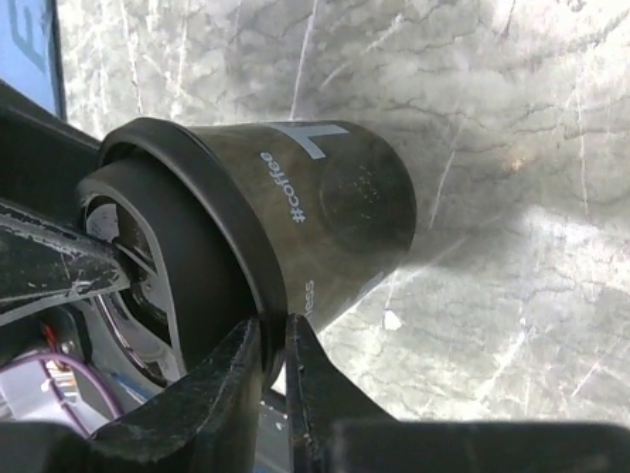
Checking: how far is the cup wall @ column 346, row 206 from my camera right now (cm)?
17.0 cm
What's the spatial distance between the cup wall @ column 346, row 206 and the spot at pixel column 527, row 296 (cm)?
7.6 cm
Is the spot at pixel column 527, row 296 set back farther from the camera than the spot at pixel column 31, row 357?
no
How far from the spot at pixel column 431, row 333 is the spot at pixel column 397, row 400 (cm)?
4.4 cm
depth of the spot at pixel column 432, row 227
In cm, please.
21.3 cm
